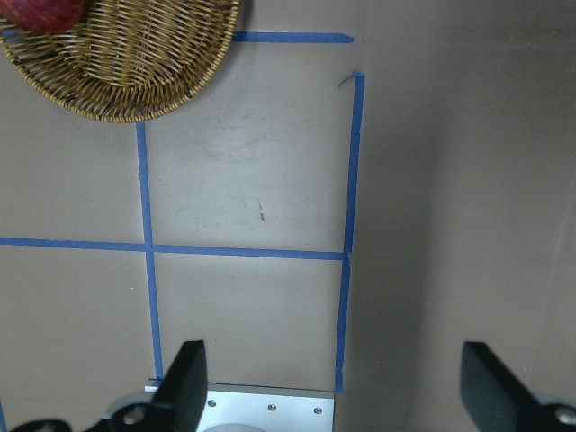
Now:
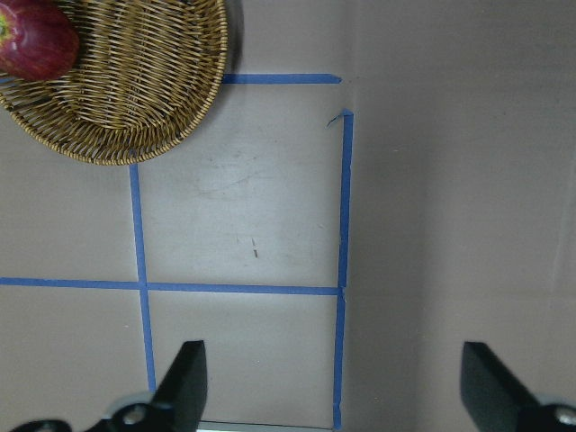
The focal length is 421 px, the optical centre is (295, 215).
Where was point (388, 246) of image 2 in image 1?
[395, 211]
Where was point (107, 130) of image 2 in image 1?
[114, 88]
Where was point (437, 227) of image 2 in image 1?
[445, 193]
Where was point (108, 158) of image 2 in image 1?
[116, 116]
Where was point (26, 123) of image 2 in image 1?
[33, 78]
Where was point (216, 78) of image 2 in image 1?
[227, 34]
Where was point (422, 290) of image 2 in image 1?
[427, 256]
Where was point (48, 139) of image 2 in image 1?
[55, 95]
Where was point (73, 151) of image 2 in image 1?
[80, 108]
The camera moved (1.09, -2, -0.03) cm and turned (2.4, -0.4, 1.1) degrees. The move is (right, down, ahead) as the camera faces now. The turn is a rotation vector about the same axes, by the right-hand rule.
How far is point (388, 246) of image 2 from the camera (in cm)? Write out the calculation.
Match in image 1: (395, 211)
Lens distortion: small
Without the rotation = (395, 211) rotated by (-2.4, 0.4, -1.1) degrees = (398, 227)
Shift in y = 227 - 246 = -19 px
Pixels from centre = 227 - 215 = 12 px
Depth = (focal length · move down - pixels from centre · move ahead) / shift = (421 · (-2) - 12 · (-0.03)) / (-19) = (-842 - (-0.36)) / (-19) = -841.64 / (-19) = 44.3 cm
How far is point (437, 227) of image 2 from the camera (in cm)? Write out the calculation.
Match in image 1: (445, 193)
Lens distortion: small
Without the rotation = (445, 193) rotated by (-2.4, 0.4, -1.1) degrees = (448, 208)
Shift in y = 208 - 227 = -19 px
Pixels from centre = 208 - 215 = -7 px
Depth = (focal length · move down - pixels from centre · move ahead) / shift = (421 · (-2) - (-7) · (-0.03)) / (-19) = (-842 - 0.21) / (-19) = -842.21 / (-19) = 44.3 cm
